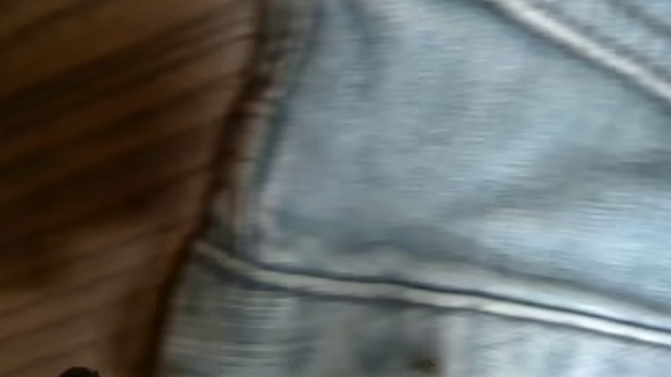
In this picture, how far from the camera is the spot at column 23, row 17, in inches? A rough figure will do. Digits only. 4
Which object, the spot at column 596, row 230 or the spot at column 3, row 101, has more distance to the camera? spot at column 596, row 230
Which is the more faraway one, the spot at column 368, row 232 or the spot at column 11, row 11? spot at column 368, row 232
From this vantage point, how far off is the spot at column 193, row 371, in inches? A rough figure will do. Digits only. 5
